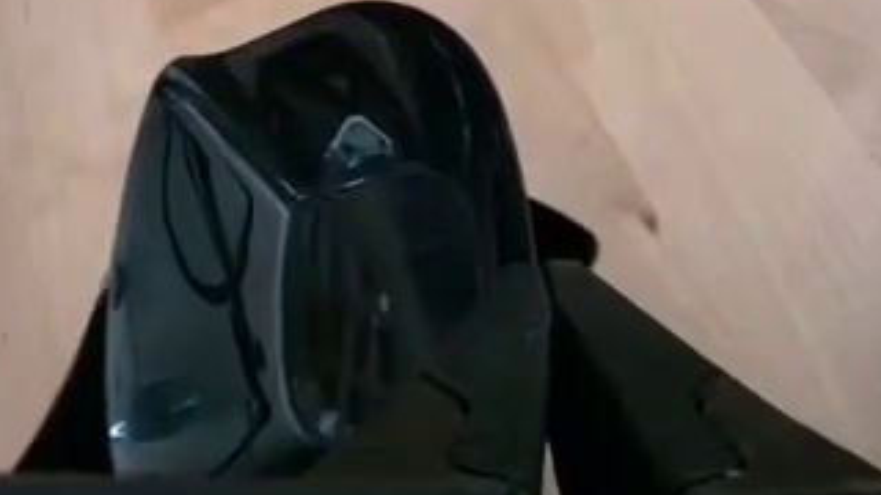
Measured from the fingertips, the dish at (320, 257) is 3.9 cm away.
